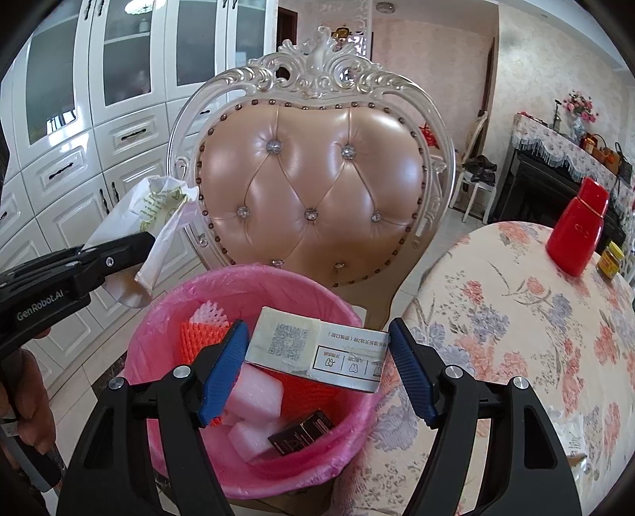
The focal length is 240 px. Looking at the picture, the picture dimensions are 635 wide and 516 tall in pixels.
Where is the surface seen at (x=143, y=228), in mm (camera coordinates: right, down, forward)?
(-109, -21, 123)

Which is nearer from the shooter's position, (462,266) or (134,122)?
(462,266)

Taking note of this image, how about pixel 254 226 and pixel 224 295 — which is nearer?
pixel 224 295

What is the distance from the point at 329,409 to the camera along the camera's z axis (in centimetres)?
25.9

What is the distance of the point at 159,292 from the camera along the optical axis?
1.217 metres

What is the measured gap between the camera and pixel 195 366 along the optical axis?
2.96 inches

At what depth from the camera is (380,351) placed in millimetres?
108

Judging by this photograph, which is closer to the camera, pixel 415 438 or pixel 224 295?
pixel 415 438

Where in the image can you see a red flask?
(577, 234)

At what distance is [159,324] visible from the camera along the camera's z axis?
0.220 m

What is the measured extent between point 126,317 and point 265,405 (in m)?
1.310

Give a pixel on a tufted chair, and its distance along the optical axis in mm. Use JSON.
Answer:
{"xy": [314, 178], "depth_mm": 385}

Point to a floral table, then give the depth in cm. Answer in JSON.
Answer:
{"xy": [515, 317], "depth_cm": 27.3}

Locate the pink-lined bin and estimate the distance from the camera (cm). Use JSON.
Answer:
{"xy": [166, 317], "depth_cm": 22.9}

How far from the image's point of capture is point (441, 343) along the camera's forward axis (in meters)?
0.250

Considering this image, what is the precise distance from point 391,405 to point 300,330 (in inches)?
6.04

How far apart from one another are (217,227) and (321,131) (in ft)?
0.855

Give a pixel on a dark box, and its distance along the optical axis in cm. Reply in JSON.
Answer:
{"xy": [303, 435], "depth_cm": 21.9}

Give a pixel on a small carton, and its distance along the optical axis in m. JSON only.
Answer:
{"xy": [314, 351], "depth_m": 0.109}

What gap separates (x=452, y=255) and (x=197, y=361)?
41.1cm

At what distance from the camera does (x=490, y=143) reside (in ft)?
5.813

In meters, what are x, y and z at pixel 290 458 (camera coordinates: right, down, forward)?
(-0.023, 0.155, 0.147)

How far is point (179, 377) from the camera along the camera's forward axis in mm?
66
